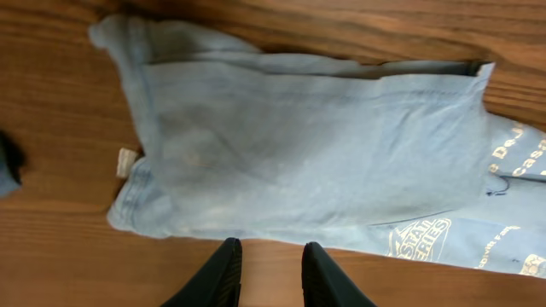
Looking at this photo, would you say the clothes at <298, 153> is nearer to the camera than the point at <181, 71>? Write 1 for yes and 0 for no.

0

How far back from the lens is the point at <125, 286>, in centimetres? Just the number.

29.6

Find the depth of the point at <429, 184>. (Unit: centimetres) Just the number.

21.1

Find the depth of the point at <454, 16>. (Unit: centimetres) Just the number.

14.4

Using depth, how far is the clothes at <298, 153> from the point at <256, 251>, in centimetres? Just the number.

12.4

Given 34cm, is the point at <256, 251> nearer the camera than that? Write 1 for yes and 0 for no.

1

